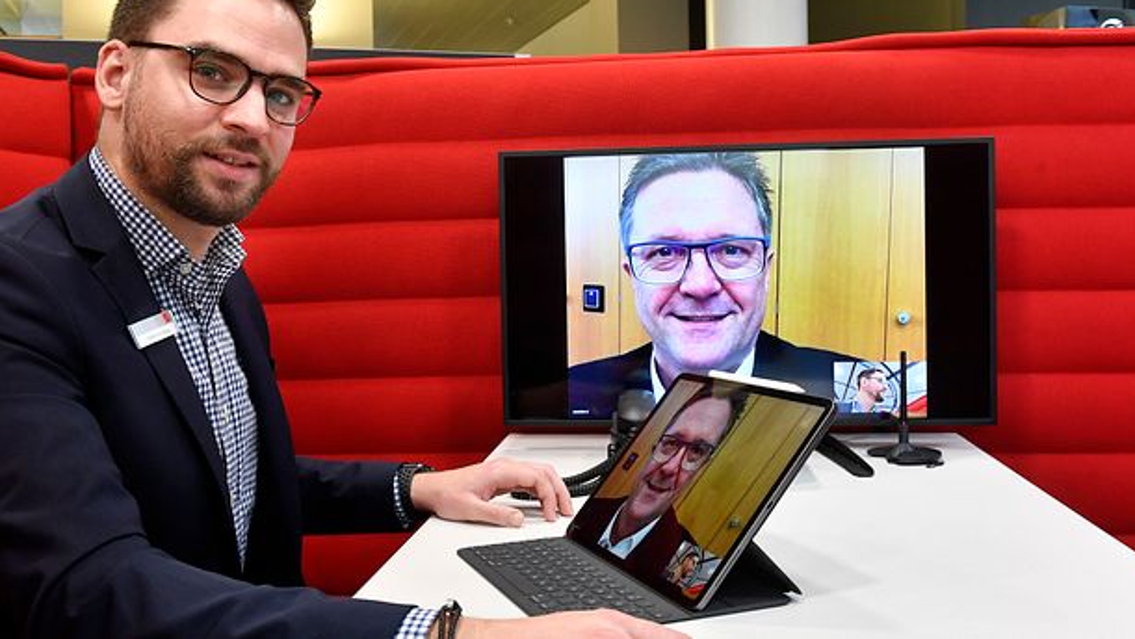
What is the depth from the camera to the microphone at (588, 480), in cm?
165.5
